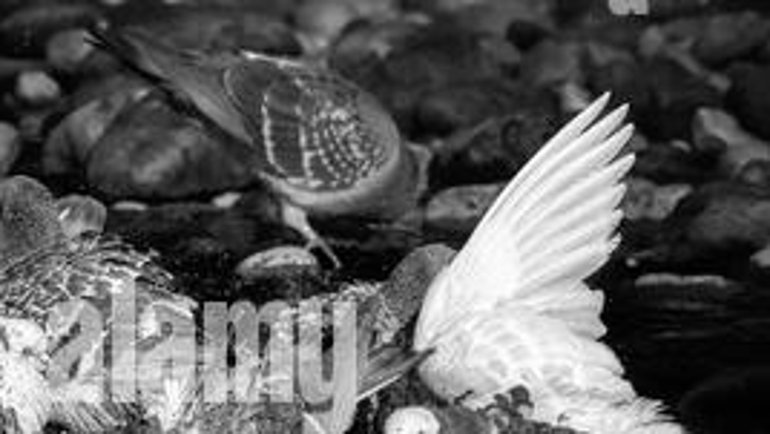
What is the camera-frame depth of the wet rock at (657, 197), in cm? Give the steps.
Opposite edges: (628, 186), (691, 193)
Physical size across the view ≈ 31.7 cm
Size in the image = √((691 - 628)² + (193 - 186)²) = 63 px
Focal length ≈ 2380 px
Distance = focal length · physical size / size in the image = 2380 · 31.7 / 63 = 1197.6 cm
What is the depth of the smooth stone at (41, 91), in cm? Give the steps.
Opposite edges: (14, 89), (62, 90)
Physical size across the view ≈ 29.8 cm
Size in the image = √((62 - 14)² + (90 - 89)²) = 48 px
Distance = focal length · physical size / size in the image = 2380 · 29.8 / 48 = 1477.6 cm
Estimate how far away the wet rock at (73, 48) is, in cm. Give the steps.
Opposite edges: (43, 50), (96, 50)
Physical size across the view ≈ 33.8 cm
Size in the image = 96 - 43 = 53 px
Distance = focal length · physical size / size in the image = 2380 · 33.8 / 53 = 1517.8 cm
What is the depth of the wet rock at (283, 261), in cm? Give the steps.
Opposite edges: (235, 267), (319, 262)
Physical size across the view ≈ 38.9 cm
Size in the image = √((319 - 235)² + (267 - 262)²) = 84 px
Distance = focal length · physical size / size in the image = 2380 · 38.9 / 84 = 1102.2 cm
